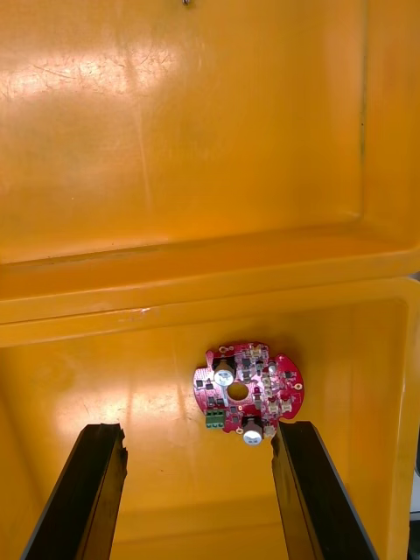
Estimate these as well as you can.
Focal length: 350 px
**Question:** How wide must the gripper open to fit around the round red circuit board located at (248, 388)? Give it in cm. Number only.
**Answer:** 9.1

